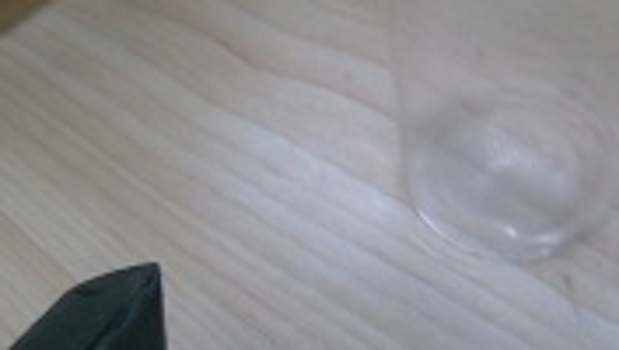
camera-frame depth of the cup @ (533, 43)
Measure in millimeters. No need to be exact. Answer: 107
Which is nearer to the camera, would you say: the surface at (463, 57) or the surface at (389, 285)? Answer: surface at (463, 57)
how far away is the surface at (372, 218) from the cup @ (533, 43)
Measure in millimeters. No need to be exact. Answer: 71
